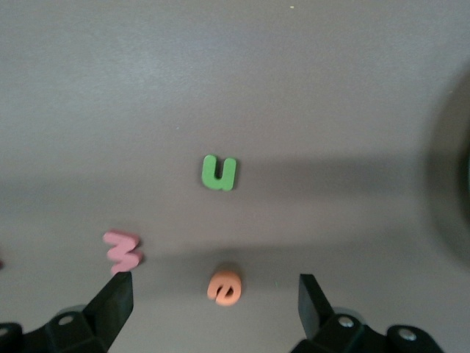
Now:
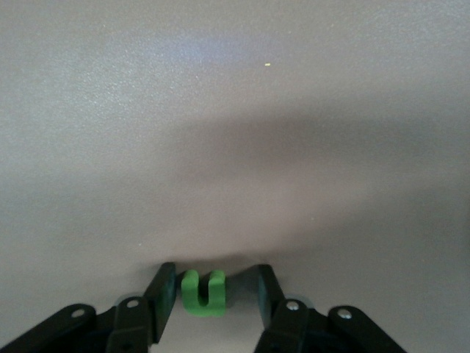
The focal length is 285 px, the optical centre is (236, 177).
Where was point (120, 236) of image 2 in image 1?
[164, 120]
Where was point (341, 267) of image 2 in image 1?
[322, 167]
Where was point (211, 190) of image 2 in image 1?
[237, 93]
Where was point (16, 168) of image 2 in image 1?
[98, 57]
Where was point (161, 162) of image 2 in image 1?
[205, 67]
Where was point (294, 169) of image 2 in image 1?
[298, 86]
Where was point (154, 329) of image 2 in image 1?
on the gripper
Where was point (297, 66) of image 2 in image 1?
[310, 12]
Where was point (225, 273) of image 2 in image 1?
[236, 160]
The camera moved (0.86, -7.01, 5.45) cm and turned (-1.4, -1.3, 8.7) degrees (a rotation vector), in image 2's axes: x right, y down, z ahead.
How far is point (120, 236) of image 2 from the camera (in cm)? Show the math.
Same point in image 1: (164, 120)
Lens distortion: small
Without the rotation = (164, 120) rotated by (1.4, 1.3, -8.7) degrees = (162, 124)
Shift in y = 124 - 236 = -112 px
Pixels from centre = 124 - 177 = -53 px
Depth = (focal length × move down - pixels from centre × move ahead) / shift = (285 × (-7.01) - (-53) × 5.45) / (-112) = (-1997.85 - (-288.85)) / (-112) = -1709 / (-112) = 15.3 cm
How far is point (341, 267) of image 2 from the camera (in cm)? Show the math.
Same point in image 1: (322, 167)
Lens distortion: small
Without the rotation = (322, 167) rotated by (1.4, 1.3, -8.7) degrees = (326, 146)
Shift in y = 146 - 267 = -121 px
Pixels from centre = 146 - 177 = -31 px
Depth = (focal length × move down - pixels from centre × move ahead) / shift = (285 × (-7.01) - (-31) × 5.45) / (-121) = (-1997.85 - (-168.95)) / (-121) = -1828.9 / (-121) = 15.1 cm
